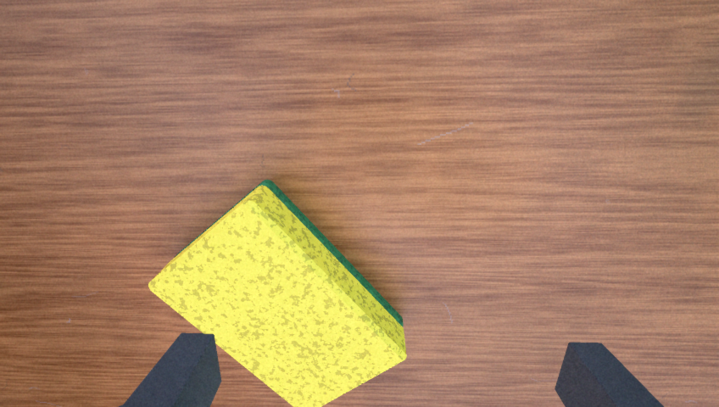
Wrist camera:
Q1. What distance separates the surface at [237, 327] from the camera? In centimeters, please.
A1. 14.2

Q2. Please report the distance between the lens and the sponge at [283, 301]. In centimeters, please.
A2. 13.6

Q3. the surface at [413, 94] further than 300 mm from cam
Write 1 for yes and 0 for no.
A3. 0

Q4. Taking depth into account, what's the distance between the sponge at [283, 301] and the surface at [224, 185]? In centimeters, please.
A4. 5.4

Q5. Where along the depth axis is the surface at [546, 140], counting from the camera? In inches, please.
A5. 5.2

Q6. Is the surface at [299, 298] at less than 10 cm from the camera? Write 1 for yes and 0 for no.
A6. 0

